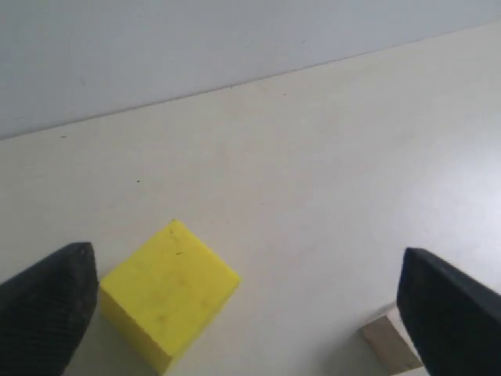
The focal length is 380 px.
Which way, right or left in the image, would the bare wood cube seen at x=387, y=345 be shoved if the yellow cube seen at x=169, y=294 were pushed straight into it?
right

To swap the places of the bare wood cube seen at x=387, y=345 and the yellow cube seen at x=169, y=294, which way in the image must the yellow cube seen at x=169, y=294 move, right or left?
right

